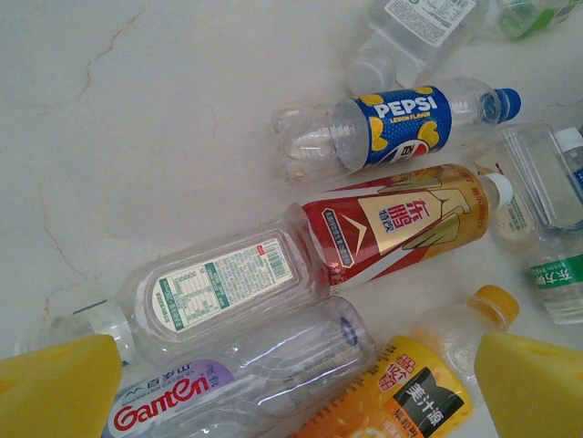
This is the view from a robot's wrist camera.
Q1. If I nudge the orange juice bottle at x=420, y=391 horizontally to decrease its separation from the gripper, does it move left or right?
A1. left

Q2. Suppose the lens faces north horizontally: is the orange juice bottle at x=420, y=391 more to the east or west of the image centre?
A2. east

